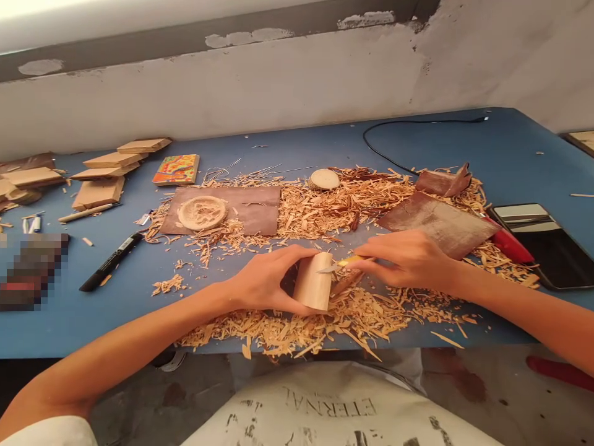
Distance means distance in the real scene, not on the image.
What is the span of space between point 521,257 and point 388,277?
21.6cm

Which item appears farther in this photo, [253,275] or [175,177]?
[175,177]

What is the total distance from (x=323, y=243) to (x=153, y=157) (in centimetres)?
51.9

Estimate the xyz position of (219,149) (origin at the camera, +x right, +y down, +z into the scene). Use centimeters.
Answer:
(-19.8, -24.7, 48.0)

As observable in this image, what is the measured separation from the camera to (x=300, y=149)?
46.3 cm

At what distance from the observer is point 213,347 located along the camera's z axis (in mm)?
256

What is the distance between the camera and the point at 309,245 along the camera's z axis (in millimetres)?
331

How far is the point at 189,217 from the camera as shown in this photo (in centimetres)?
35.5

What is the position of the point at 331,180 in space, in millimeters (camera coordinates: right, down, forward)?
(67, -110, 384)

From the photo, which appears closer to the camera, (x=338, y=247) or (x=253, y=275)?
(x=253, y=275)

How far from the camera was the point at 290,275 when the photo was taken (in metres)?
0.306

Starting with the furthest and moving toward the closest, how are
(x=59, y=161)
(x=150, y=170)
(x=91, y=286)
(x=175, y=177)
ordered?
1. (x=59, y=161)
2. (x=150, y=170)
3. (x=175, y=177)
4. (x=91, y=286)

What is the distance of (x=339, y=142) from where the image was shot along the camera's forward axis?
470mm

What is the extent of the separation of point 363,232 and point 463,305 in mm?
177

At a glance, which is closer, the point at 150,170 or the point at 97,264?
the point at 97,264

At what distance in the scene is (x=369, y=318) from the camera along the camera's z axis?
0.272 meters

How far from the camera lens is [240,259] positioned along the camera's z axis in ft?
1.063

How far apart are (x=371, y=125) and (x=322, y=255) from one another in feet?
1.564

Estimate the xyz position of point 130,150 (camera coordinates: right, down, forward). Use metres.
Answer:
(-0.394, -0.229, 0.429)

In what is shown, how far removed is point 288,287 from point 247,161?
368mm

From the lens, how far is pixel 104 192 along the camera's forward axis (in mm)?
386

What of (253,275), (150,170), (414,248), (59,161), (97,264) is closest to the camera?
(414,248)

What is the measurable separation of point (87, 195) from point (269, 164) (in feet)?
1.315
